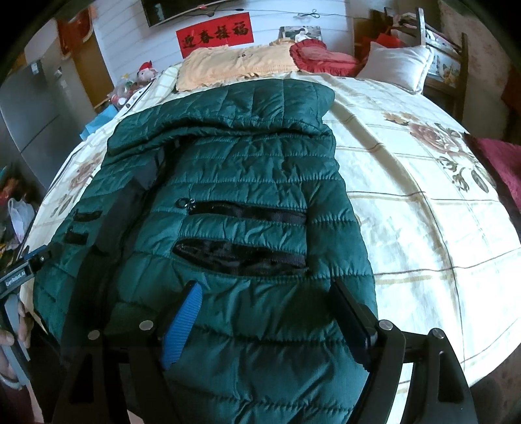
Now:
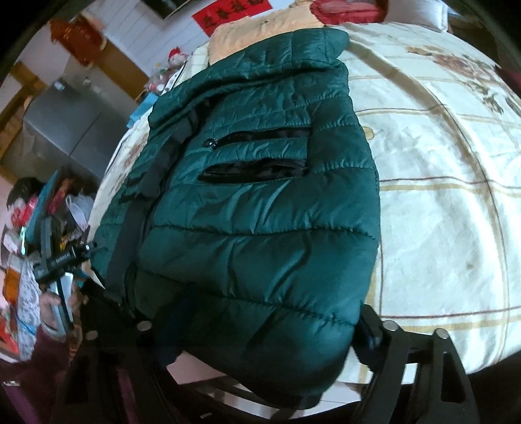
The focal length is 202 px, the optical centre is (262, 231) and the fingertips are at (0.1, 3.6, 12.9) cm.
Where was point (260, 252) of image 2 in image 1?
[281, 366]
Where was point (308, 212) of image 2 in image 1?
[324, 329]
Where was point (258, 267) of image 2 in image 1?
[282, 380]
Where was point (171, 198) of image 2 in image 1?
[140, 269]
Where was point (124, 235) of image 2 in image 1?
[78, 297]
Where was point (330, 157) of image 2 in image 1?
[334, 260]
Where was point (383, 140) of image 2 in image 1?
[369, 231]
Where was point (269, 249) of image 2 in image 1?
[290, 363]
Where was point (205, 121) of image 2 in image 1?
[174, 167]
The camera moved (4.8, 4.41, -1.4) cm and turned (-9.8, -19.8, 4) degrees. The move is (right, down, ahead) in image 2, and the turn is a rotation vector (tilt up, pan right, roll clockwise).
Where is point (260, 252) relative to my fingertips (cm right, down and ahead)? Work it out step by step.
Same point in image 1: (281, 366)
Lens distortion: large, but it has little effect on this depth
Corrected for the turn = (281, 366) rotated by (9.8, 19.8, -4) degrees = (360, 327)
Shift in x = 360 - 260 = 100 px
Pixels from centre = 360 - 262 = 98 px
Depth = (focal length × move right - pixels from centre × move ahead) / shift = (202 × 4.8 - 98 × (-1.4)) / 100 = (969.6 - (-137.2)) / 100 = 1106.8 / 100 = 11.1 cm
Right of the camera = (x - centre x) × depth / focal length = (260 - 262) × 11.1 / 202 = -0.1 cm
Down from the camera = (y - centre y) × depth / focal length = (252 - 231) × 11.1 / 202 = 1.2 cm
From the fingertips = (right, down, depth) - fingertips = (-0.1, 1.2, 11.1) - (0.1, 3.6, 12.9) = (-0.2, -2.4, -1.8) cm
Between the fingers? no
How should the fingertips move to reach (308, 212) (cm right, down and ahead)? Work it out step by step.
Same point in image 1: (324, 329)
Lens distortion: large, but it has little effect on this depth
Corrected for the turn = (324, 329) rotated by (9.8, 19.8, -4) degrees = (412, 296)
Shift in x = 412 - 308 = 104 px
Pixels from centre = 412 - 262 = 150 px
Depth = (focal length × move right - pixels from centre × move ahead) / shift = (202 × 4.8 - 150 × (-1.4)) / 104 = (969.6 - (-210)) / 104 = 1179.6 / 104 = 11.3 cm
Right of the camera = (x - centre x) × depth / focal length = (308 - 262) × 11.3 / 202 = 2.6 cm
Down from the camera = (y - centre y) × depth / focal length = (212 - 231) × 11.3 / 202 = -1.1 cm
From the fingertips = (right, down, depth) - fingertips = (2.6, -1.1, 11.3) - (0.1, 3.6, 12.9) = (2.5, -4.7, -1.6) cm
Between the fingers? no
